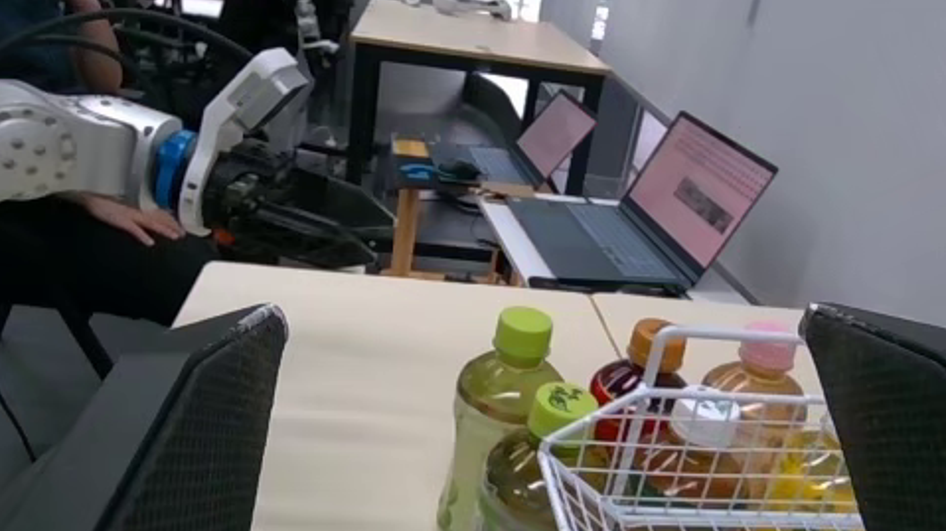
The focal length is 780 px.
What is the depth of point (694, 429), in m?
0.350
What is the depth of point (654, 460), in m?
0.355
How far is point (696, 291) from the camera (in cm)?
108.1
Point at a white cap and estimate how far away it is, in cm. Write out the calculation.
Pixel: (706, 425)
Endpoints: (670, 425), (735, 425)
Apparent size = 735 - 670 = 65 px
Physical size ≈ 2.9 cm
Distance from the camera = focal length × physical size / apparent size = 780 × 2.9 / 65 = 34.8 cm
